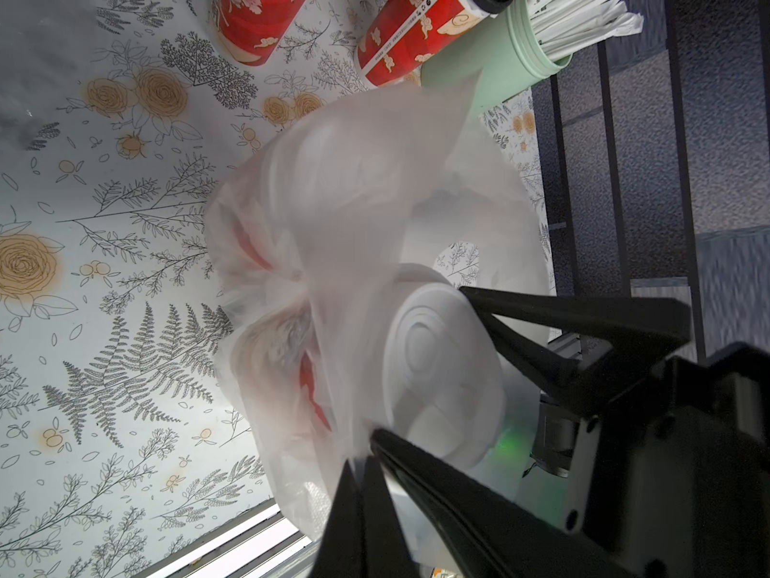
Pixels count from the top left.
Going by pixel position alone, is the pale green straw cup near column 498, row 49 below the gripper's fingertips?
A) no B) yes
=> A
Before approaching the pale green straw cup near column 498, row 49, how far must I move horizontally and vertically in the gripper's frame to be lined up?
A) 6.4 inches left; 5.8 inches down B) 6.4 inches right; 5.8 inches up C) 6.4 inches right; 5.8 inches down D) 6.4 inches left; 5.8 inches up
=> B
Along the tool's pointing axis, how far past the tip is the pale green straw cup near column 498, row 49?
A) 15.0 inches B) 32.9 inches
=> A
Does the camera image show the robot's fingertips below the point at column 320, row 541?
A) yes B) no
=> B
